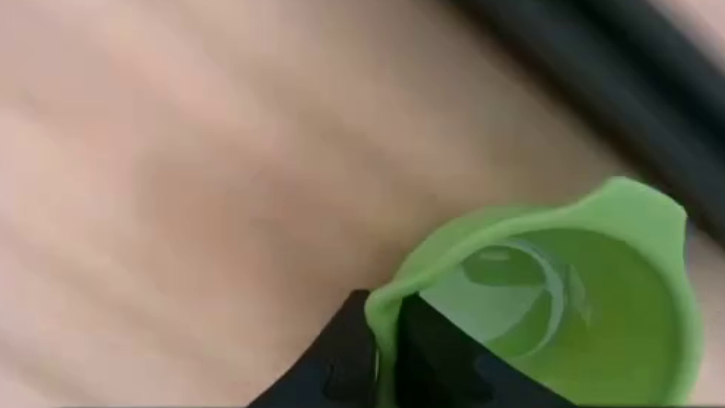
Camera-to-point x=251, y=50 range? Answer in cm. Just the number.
10.5
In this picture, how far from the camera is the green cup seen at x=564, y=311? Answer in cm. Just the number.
12.1
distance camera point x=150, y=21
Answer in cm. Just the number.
10.3
